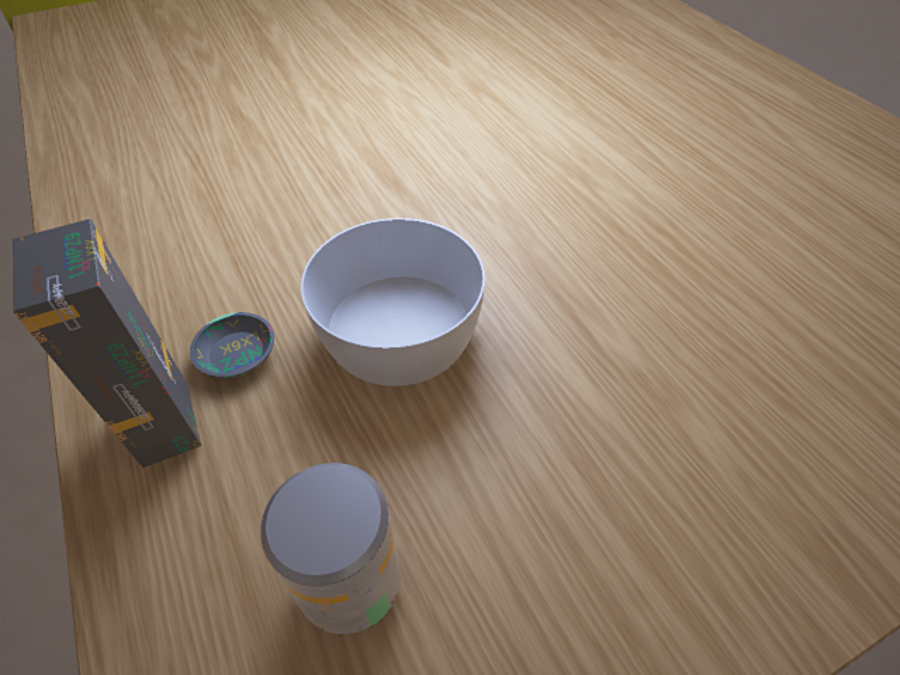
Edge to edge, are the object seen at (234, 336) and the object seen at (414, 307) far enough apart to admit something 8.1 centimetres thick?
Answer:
No
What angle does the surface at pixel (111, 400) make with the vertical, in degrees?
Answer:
Roughly 0 deg
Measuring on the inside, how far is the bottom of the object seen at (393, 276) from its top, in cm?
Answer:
Roughly 6.6 centimetres
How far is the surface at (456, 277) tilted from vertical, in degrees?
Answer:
Roughly 14 deg
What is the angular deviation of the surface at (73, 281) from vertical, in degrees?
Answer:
Roughly 90 deg
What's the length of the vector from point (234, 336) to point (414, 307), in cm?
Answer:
Roughly 17.5 centimetres
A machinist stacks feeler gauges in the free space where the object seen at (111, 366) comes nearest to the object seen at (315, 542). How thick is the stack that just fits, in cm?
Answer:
Roughly 13.7 centimetres
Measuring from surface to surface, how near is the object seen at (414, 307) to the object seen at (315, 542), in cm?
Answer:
Roughly 12.2 centimetres
